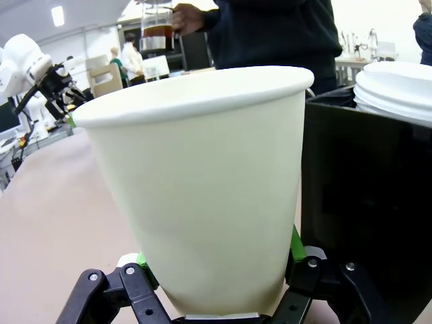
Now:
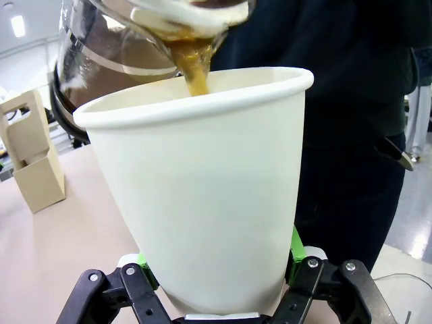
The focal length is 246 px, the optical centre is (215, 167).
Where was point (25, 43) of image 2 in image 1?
[65, 31]
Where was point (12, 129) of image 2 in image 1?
[98, 88]
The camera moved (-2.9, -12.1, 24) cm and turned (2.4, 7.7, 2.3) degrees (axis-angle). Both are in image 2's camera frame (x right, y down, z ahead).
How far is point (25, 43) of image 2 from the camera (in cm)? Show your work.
Match in image 1: (65, 31)
Lens distortion: too large to triangulate
Depth ≈ 382.8 cm
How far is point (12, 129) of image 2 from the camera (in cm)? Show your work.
Match in image 1: (98, 88)
Lens distortion: too large to triangulate
Depth ≈ 38.7 cm
